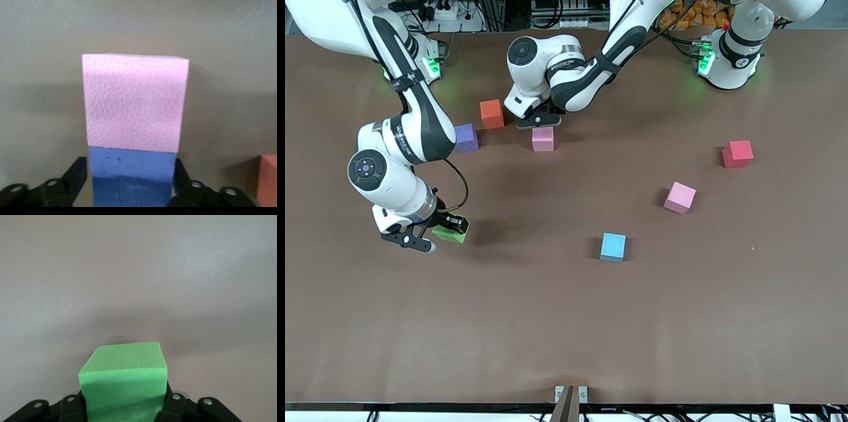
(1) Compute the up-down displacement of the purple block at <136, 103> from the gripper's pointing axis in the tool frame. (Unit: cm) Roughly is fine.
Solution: up: 7 cm
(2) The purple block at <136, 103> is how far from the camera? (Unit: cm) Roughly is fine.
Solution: 10 cm
